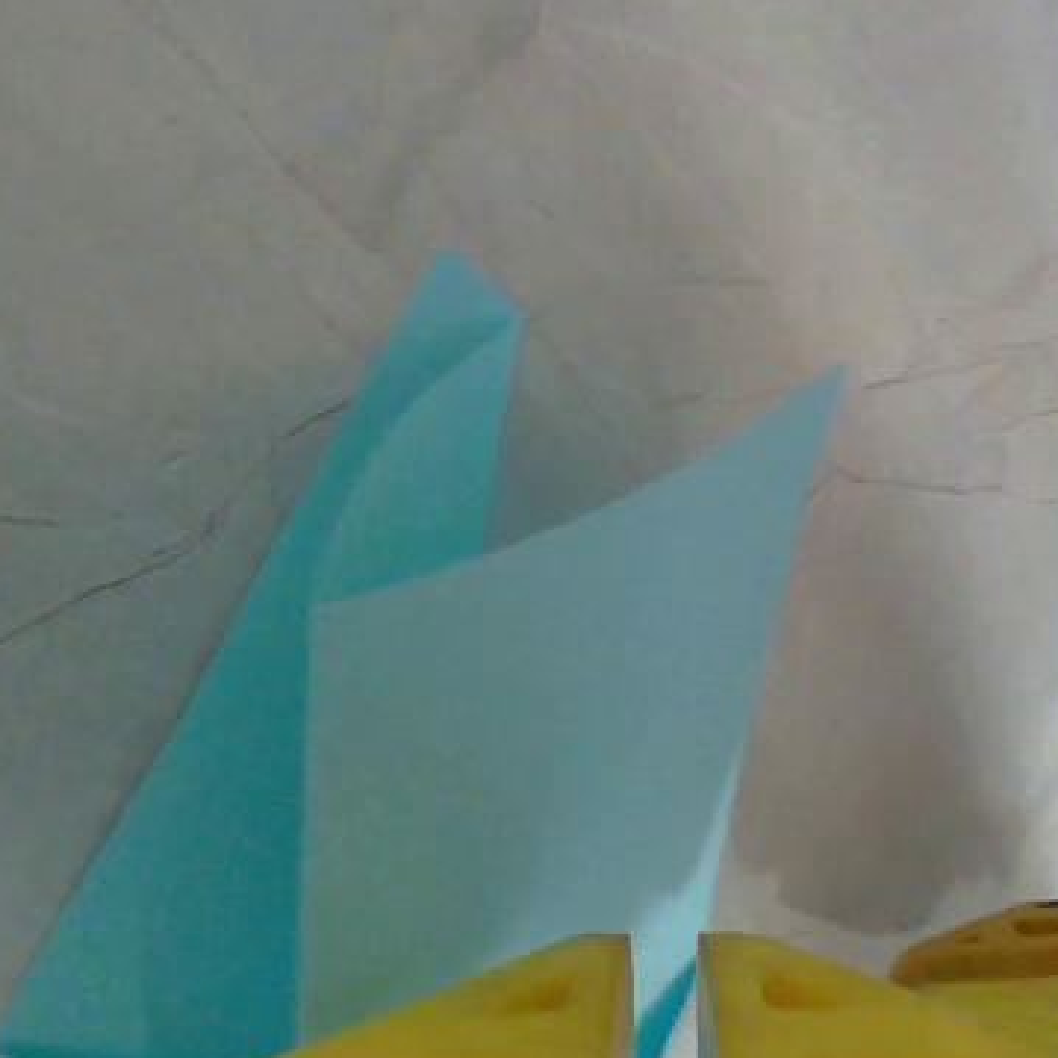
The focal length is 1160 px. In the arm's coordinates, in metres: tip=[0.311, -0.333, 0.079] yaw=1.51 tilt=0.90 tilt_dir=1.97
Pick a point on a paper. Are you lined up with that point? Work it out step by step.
Paper: pixel (446, 758)
Going straight down, the gripper lands at: (281, 836)
Gap right in the image ≈ 0.022 m
Gap up in the image ≈ 0.004 m
Image right, in the arm's axes = (cos(yaw), sin(yaw)) = (cos(1.51), sin(1.51)) = (0.061, 0.998)
Image up, in the arm's axes = (-sin(yaw), cos(yaw)) = (-0.998, 0.061)
Move = gap right × image right + gap up × image up = 0.022 × (0.061, 0.998) + 0.004 × (-0.998, 0.061) = (-0.003, 0.022) m
Target = tip + move = (0.311, -0.333) + (-0.003, 0.022) = (0.308, -0.311) m
Distance to move = √((-0.003)² + 0.022²) = 0.022 m
Lined up (within 0.02 m)? 0.022 ≥ 0.02, so no
